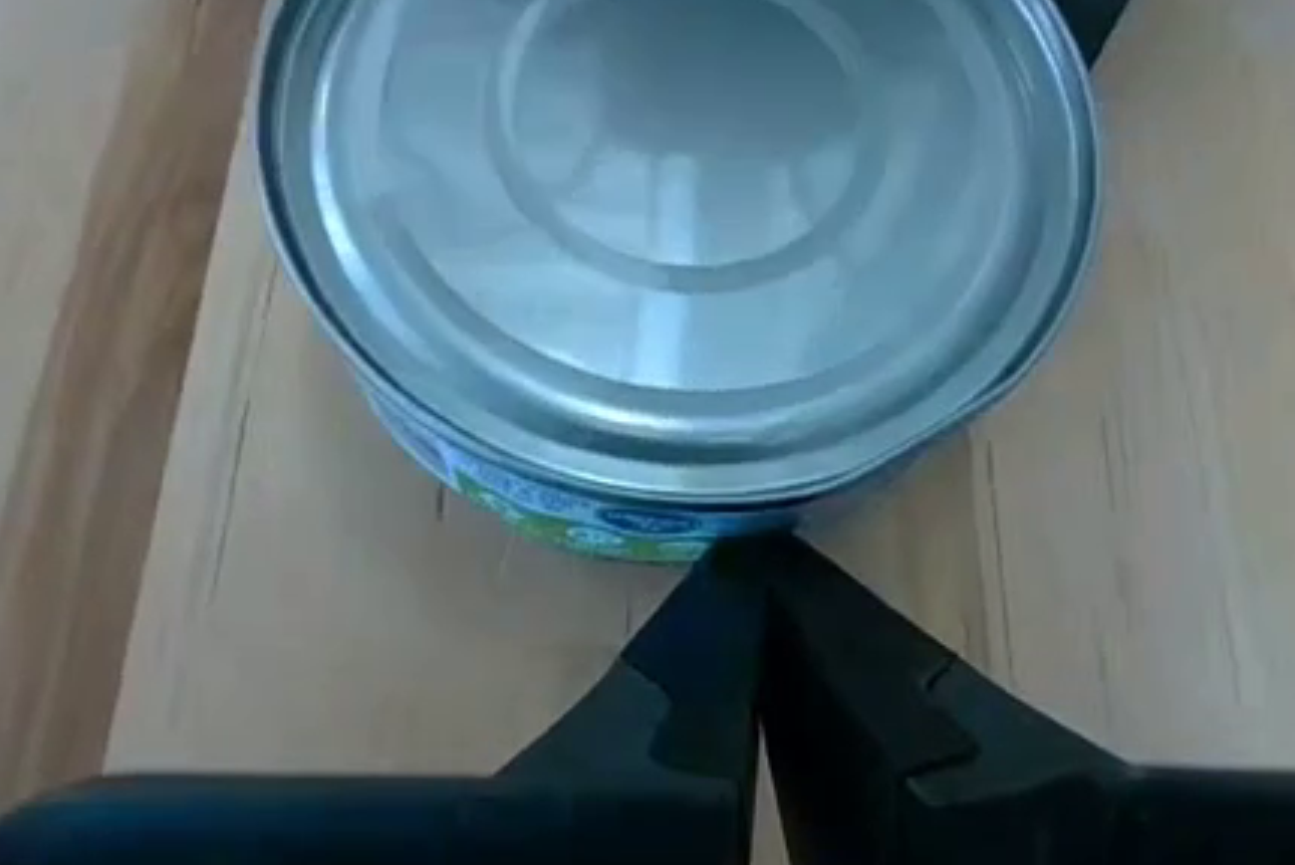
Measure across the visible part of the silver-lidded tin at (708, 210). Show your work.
True size ≈ 8.6 cm
Edges: (269, 210), (1094, 210)
Size in pixels = 1094 - 269 = 825 px
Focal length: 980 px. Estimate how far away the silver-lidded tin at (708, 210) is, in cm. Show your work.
Depth = focal length · true size / size in pixels = 980 · 8.6 / 825 = 10.2 cm
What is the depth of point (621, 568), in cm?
12.0
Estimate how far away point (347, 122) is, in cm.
10.1
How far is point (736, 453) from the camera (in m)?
0.093
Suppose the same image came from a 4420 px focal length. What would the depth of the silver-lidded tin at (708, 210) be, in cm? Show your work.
Depth = focal length · true size / size in pixels = 4420 · 8.6 / 825 = 46.1 cm
